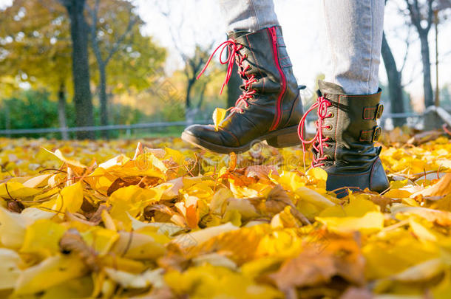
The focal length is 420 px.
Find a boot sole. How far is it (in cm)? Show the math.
Position in the image: (270, 139)
Edge pixels: (183, 140), (299, 137)
Span in the image = sqrt((299 - 183)^2 + (140 - 137)^2) = 116 px
Actual span ≈ 25.0 cm
Distance = focal length * actual span / span in the image = 420 * 25.0 / 116 = 90.5 cm
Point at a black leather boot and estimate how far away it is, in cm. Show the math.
Position in the image: (257, 97)
Edge pixels: (236, 152), (278, 26)
Span in the image = sqrt((278 - 236)^2 + (152 - 26)^2) = 133 px
Actual span ≈ 27.0 cm
Distance = focal length * actual span / span in the image = 420 * 27.0 / 133 = 85.3 cm
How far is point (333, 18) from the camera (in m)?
0.668
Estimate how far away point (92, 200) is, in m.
0.590
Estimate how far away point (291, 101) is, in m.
0.871
